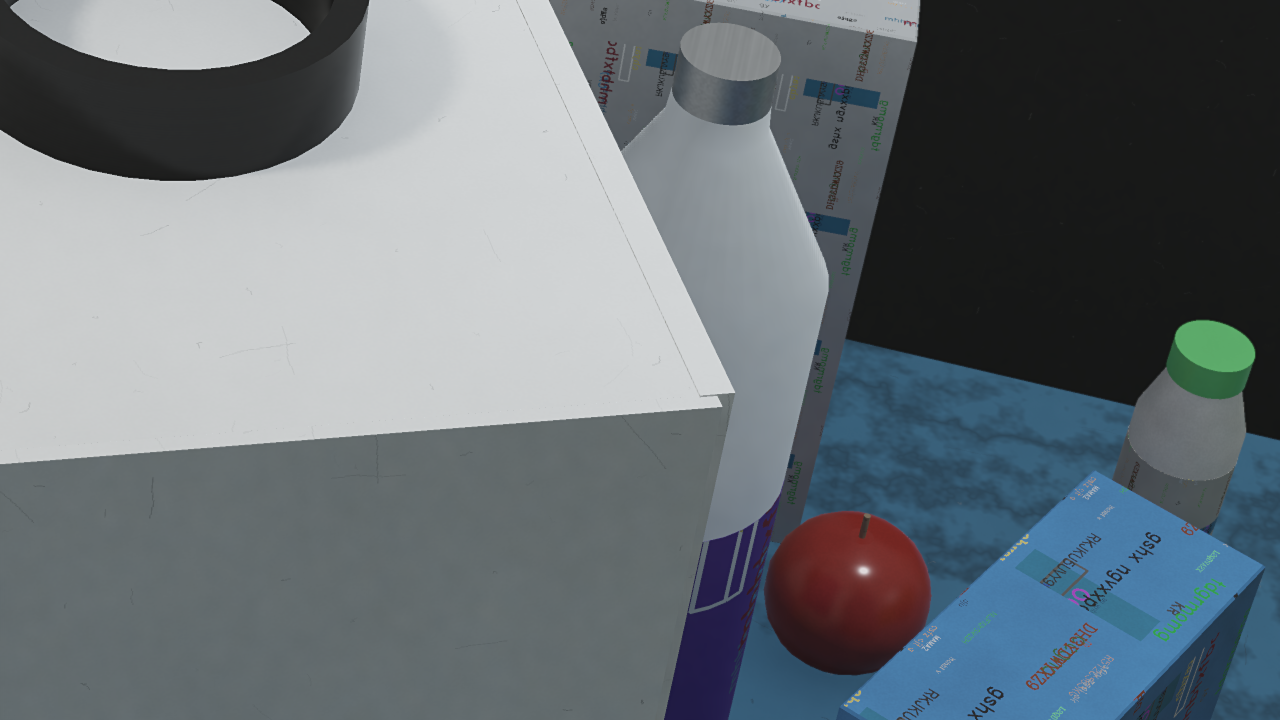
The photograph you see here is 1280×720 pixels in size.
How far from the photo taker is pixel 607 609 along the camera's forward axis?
729mm

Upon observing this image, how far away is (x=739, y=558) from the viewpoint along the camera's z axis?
107.8 cm

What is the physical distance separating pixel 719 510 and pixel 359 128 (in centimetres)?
32.6

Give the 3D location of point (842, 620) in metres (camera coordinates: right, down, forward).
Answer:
(0.073, 0.093, 1.214)

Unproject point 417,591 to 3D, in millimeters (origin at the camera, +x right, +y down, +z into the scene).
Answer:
(-47, 48, 709)

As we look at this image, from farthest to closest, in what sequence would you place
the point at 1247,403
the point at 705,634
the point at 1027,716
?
the point at 1247,403, the point at 705,634, the point at 1027,716

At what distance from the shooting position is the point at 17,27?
72.5cm

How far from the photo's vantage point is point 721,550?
3.503 feet

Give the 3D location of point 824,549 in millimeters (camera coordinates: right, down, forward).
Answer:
(67, 68, 1221)

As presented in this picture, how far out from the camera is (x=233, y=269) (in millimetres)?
711

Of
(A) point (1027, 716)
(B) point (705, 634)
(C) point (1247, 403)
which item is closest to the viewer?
(A) point (1027, 716)

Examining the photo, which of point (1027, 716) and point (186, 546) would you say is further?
point (1027, 716)

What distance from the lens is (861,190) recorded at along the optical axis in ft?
3.92

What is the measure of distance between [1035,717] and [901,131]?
30.22 inches

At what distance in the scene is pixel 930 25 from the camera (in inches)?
65.74

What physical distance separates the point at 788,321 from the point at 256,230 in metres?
0.32

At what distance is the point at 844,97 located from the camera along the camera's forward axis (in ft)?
3.85

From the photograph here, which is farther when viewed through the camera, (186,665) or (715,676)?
(715,676)

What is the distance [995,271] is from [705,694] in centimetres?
67.6

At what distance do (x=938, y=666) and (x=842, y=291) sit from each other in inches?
10.43

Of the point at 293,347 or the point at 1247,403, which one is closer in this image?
the point at 293,347

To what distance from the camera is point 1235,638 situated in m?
1.06

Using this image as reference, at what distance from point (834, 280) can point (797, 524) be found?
4.62 inches
